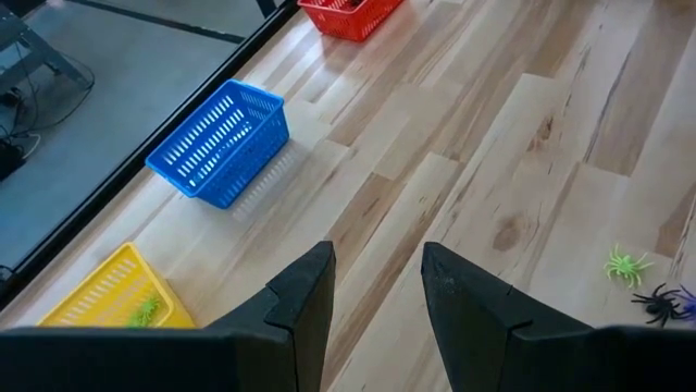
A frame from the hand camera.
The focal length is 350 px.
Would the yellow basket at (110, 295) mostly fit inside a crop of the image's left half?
yes
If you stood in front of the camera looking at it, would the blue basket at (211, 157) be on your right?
yes
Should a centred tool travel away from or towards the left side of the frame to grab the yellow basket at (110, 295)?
towards
